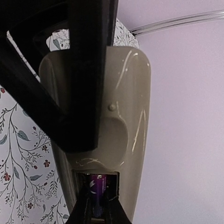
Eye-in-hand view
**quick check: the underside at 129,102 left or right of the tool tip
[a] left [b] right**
b

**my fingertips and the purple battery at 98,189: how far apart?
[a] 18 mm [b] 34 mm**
a

